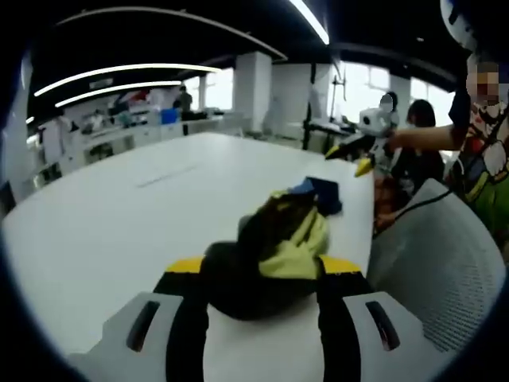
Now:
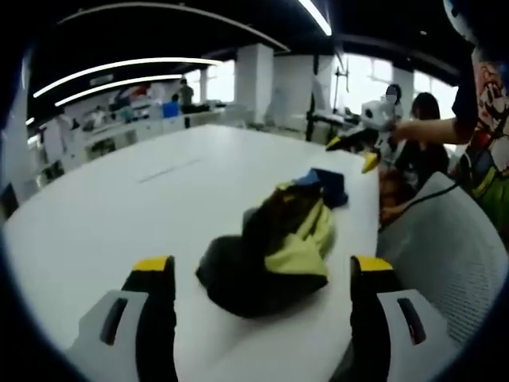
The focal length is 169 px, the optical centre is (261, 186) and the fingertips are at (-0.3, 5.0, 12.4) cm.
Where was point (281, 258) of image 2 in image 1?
[274, 263]
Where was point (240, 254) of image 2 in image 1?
[236, 259]
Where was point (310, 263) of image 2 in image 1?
[303, 268]
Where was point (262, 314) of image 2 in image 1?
[258, 317]
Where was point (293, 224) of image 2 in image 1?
[287, 231]
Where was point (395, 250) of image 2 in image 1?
[389, 256]
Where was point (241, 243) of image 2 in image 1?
[237, 248]
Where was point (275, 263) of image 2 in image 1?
[269, 268]
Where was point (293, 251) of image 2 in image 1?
[287, 257]
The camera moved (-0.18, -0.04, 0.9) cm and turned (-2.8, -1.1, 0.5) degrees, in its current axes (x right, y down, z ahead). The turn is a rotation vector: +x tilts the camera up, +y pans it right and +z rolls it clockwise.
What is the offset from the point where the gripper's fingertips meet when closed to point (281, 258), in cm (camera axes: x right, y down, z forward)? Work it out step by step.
Match in image 1: (274, 263)
Lens distortion: small
Corrected for the turn = (274, 263) rotated by (2.8, 1.1, -0.5) degrees = (278, 253)
Disparity in y = 253 − 258 = -5 px, too small to triangulate
Depth ≈ 17.2 cm
Right of the camera ≈ 2.2 cm
Down from the camera ≈ 7.8 cm
Offset = (right, down, depth) − fingertips = (2.2, 7.8, 17.2) − (-0.3, 5.0, 12.4) = (2.5, 2.8, 4.8) cm
Is that point where the fingertips would close? no
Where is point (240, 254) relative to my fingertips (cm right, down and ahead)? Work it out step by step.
Match in image 1: (236, 259)
Lens distortion: small
Corrected for the turn = (236, 259) rotated by (2.8, 1.1, -0.5) degrees = (240, 249)
Disparity in y = 249 − 254 = -5 px, too small to triangulate
Depth ≈ 16.6 cm
Right of the camera ≈ -2.2 cm
Down from the camera ≈ 7.1 cm
Offset = (right, down, depth) − fingertips = (-2.2, 7.1, 16.6) − (-0.3, 5.0, 12.4) = (-1.9, 2.1, 4.2) cm
Is that point where the fingertips would close? no
